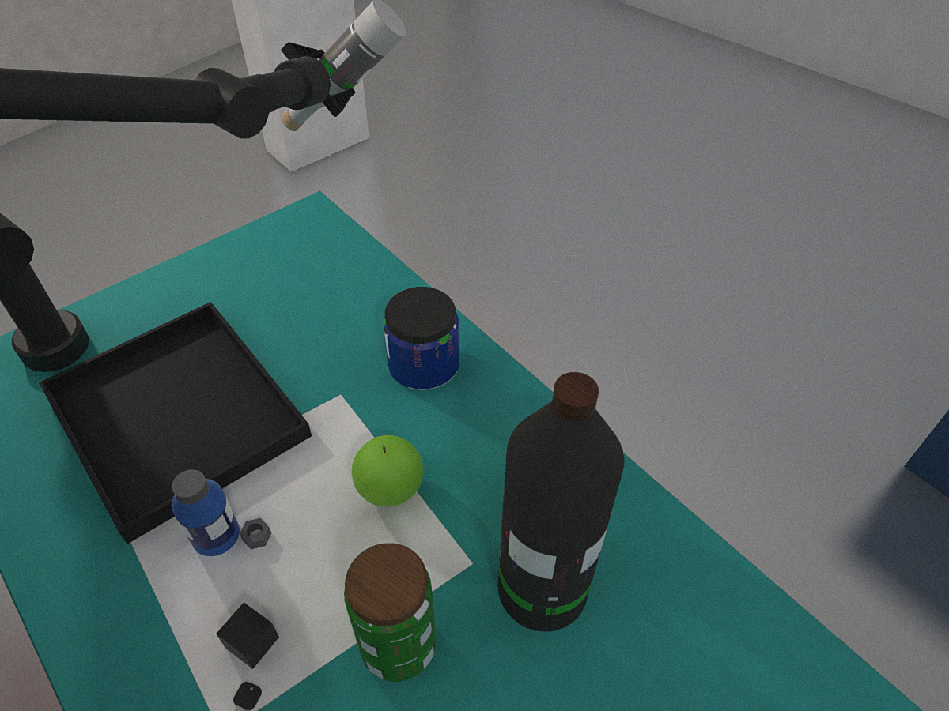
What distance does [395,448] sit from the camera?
0.764 meters

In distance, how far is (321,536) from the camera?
2.536 ft

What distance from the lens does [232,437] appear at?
0.850 m

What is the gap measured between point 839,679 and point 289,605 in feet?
1.682

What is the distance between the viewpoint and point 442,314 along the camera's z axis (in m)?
0.849

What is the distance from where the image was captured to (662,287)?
2.339m

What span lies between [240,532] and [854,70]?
3.276 meters

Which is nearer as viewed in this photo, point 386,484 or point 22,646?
point 386,484

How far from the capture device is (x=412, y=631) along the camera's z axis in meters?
0.602

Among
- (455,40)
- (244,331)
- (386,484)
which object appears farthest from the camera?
(455,40)

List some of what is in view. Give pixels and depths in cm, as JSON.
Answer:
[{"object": "key", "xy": [247, 697], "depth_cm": 66.6}]

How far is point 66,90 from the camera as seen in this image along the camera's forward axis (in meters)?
0.730

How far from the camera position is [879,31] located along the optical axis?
297.8 cm

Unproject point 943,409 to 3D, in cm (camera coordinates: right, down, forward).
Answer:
(126.7, 14.6, 203.1)

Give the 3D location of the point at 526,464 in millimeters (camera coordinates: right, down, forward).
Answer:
(37, 79, 540)

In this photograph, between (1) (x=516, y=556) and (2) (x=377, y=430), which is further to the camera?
(2) (x=377, y=430)

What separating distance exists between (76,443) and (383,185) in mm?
1996

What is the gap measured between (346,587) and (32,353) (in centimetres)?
55.0
